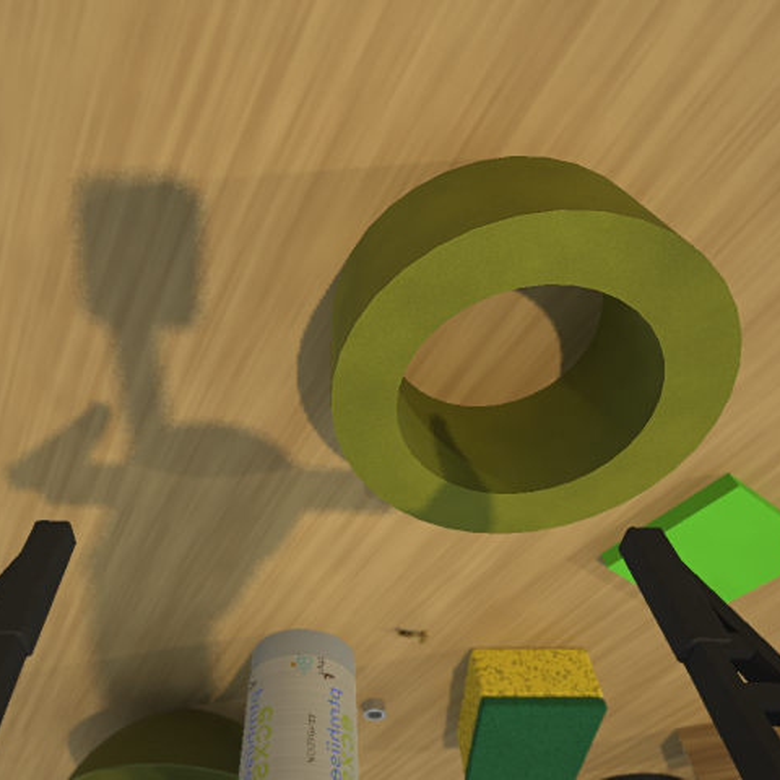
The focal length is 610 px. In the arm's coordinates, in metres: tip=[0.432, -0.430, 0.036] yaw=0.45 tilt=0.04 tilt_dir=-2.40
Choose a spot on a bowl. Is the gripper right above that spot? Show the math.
Bowl: at (168, 748)
Going straight down, the gripper lands at: (343, 360)
Error right in the picture ≈ -0.081 m
Error up in the picture ≈ -0.263 m
Picture right, in the arm's axes = (cos(yaw), sin(yaw)) = (cos(0.45), sin(0.45)) = (0.900, 0.435)
Picture up, in the arm's axes = (-sin(yaw), cos(yaw)) = (-0.435, 0.900)
Move = error right × picture right + error up × picture up = -0.081 × (0.900, 0.435) + (-0.263) × (-0.435, 0.900) = (0.042, -0.272) m
Goal = tip + move = (0.432, -0.430) + (0.042, -0.272) = (0.474, -0.702) m
Distance to move = √(0.042² + (-0.272)²) = 0.275 m
Lined up (within 0.02 m)? 0.275 ≥ 0.02, so no
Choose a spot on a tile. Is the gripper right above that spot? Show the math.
Tile: at (730, 538)
Going straight down, the gripper lands at: (343, 360)
Error right in the picture ≈ 0.177 m
Error up in the picture ≈ -0.112 m
Picture right, in the arm's axes = (cos(yaw), sin(yaw)) = (cos(0.45), sin(0.45)) = (0.900, 0.435)
Picture up, in the arm's axes = (-sin(yaw), cos(yaw)) = (-0.435, 0.900)
Move = error right × picture right + error up × picture up = 0.177 × (0.900, 0.435) + (-0.112) × (-0.435, 0.900) = (0.208, -0.024) m
Goal = tip + move = (0.432, -0.430) + (0.208, -0.024) = (0.640, -0.454) m
Distance to move = √(0.208² + (-0.024)²) = 0.209 m
Lined up (within 0.02 m)? 0.209 ≥ 0.02, so no
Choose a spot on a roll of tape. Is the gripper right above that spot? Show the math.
Roll of tape: at (572, 420)
Going straight down, the gripper lands at: (343, 360)
Error right in the picture ≈ 0.083 m
Error up in the picture ≈ -0.038 m
Picture right, in the arm's axes = (cos(yaw), sin(yaw)) = (cos(0.45), sin(0.45)) = (0.900, 0.435)
Picture up, in the arm's axes = (-sin(yaw), cos(yaw)) = (-0.435, 0.900)
Move = error right × picture right + error up × picture up = 0.083 × (0.900, 0.435) + (-0.038) × (-0.435, 0.900) = (0.091, 0.002) m
Goal = tip + move = (0.432, -0.430) + (0.091, 0.002) = (0.523, -0.428) m
Distance to move = √(0.091² + 0.002²) = 0.091 m
Lined up (within 0.02 m)? 0.091 ≥ 0.02, so no
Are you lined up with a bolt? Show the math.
Bolt: at (415, 636)
Going straight down, the gripper lands at: (343, 360)
Error right in the picture ≈ 0.050 m
Error up in the picture ≈ -0.202 m
Picture right, in the arm's axes = (cos(yaw), sin(yaw)) = (cos(0.45), sin(0.45)) = (0.900, 0.435)
Picture up, in the arm's axes = (-sin(yaw), cos(yaw)) = (-0.435, 0.900)
Move = error right × picture right + error up × picture up = 0.050 × (0.900, 0.435) + (-0.202) × (-0.435, 0.900) = (0.133, -0.160) m
Goal = tip + move = (0.432, -0.430) + (0.133, -0.160) = (0.565, -0.590) m
Distance to move = √(0.133² + (-0.160)²) = 0.208 m
Lined up (within 0.02 m)? 0.208 ≥ 0.02, so no
